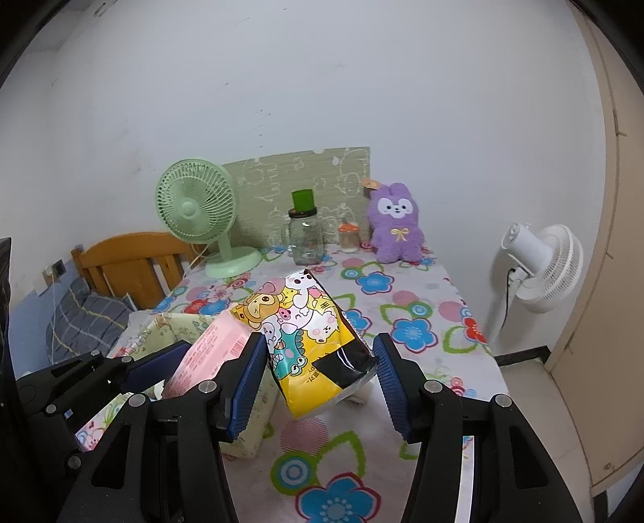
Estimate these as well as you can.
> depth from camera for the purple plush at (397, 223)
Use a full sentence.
From the lens, the purple plush at (397, 223) is about 22.7 in away.
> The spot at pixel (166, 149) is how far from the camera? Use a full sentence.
The estimated depth of the spot at pixel (166, 149) from the camera is 24.7 in.
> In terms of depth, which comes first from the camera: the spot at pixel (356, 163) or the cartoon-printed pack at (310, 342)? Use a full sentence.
Of the two, the spot at pixel (356, 163) and the cartoon-printed pack at (310, 342), the one nearest the camera is the cartoon-printed pack at (310, 342).
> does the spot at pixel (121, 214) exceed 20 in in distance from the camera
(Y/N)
Y.
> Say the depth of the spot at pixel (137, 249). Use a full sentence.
The range from the camera to the spot at pixel (137, 249) is 31.1 in.
